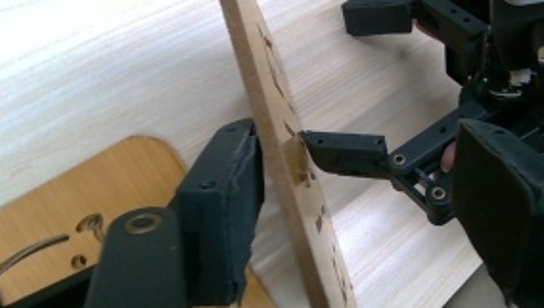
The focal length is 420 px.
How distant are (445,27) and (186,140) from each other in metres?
0.150

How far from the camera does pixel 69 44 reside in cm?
20.5

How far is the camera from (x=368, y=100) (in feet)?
0.817

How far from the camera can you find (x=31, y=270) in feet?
0.573

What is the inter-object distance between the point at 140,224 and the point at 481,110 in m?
0.154

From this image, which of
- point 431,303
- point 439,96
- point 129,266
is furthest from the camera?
point 439,96

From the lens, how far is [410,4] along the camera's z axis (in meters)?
0.225

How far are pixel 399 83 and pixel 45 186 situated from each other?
7.83 inches

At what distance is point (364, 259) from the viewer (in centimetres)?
22.8

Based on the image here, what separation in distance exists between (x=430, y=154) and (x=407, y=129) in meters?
0.086

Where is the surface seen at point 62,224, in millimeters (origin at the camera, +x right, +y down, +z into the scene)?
(-84, 28, 181)

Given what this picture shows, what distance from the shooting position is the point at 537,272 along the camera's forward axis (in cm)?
6.8

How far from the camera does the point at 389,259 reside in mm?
232

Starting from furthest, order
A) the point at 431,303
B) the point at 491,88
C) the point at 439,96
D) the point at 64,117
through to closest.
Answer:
the point at 439,96 → the point at 431,303 → the point at 64,117 → the point at 491,88

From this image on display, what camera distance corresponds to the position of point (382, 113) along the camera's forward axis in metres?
0.250

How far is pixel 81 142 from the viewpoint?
19.8cm

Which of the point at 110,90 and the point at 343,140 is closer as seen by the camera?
the point at 343,140

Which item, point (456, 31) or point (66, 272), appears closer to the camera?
point (66, 272)

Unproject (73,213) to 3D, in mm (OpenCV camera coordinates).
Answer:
(-80, 24, 182)

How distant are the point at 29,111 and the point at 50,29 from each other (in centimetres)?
4.1

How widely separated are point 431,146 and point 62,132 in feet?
0.537

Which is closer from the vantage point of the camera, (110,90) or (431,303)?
(110,90)

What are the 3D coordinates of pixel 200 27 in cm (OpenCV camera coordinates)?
(-3.8, -6.8, 22.6)
